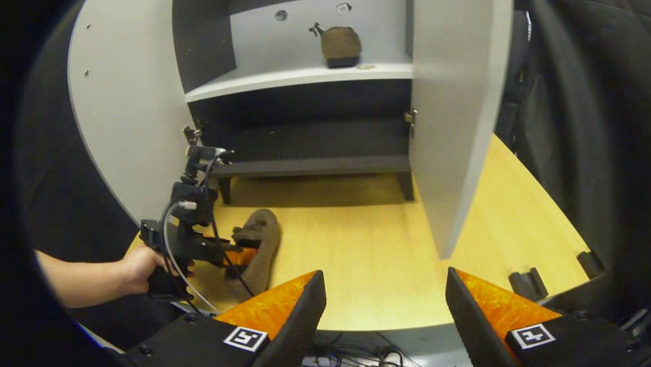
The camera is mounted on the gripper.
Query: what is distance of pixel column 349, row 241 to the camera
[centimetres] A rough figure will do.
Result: About 47 centimetres
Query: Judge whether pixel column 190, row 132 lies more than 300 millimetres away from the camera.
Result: Yep
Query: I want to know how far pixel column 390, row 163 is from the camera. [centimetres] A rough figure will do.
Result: About 46 centimetres
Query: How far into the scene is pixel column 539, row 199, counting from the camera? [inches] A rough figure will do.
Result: About 17 inches
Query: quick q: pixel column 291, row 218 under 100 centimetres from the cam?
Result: Yep
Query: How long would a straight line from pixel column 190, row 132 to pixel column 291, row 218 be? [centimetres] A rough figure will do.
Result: About 30 centimetres
